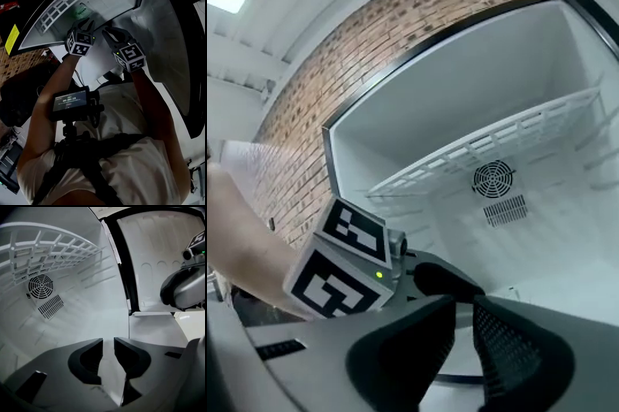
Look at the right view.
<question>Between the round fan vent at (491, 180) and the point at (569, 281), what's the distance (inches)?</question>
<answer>Approximately 10.6 in.</answer>
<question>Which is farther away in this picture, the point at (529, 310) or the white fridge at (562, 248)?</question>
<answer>The white fridge at (562, 248).</answer>
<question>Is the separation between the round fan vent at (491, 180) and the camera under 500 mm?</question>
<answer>Yes.</answer>
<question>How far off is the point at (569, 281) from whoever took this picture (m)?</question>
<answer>Approximately 0.238 m.</answer>
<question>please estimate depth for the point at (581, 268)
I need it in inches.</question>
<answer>Approximately 8.8 in.</answer>
